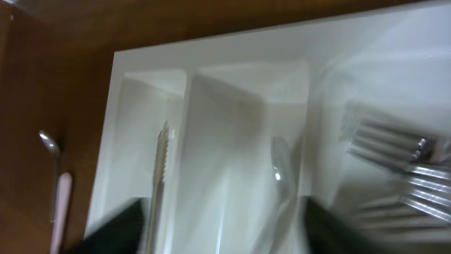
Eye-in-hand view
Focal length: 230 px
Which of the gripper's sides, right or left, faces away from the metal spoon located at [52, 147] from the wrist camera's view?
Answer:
right
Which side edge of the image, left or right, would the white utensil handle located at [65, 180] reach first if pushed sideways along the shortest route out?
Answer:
left
